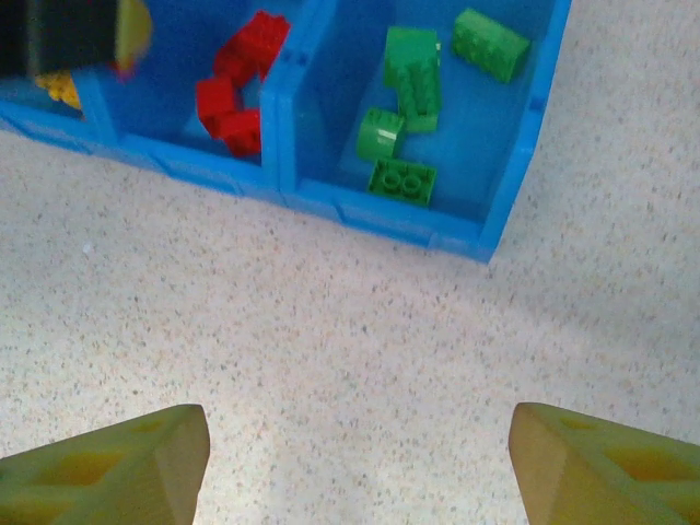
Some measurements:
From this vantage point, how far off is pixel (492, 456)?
The z-distance from the camera to pixel (492, 456) is 28.1 centimetres.
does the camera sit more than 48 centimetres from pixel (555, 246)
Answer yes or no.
no
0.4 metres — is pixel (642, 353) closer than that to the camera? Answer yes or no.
yes
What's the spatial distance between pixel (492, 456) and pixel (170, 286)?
As the crow flies, pixel (492, 456) to pixel (170, 286) is 27.4 centimetres.
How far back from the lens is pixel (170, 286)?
Looking through the camera, pixel (170, 286) is about 34.9 centimetres away.
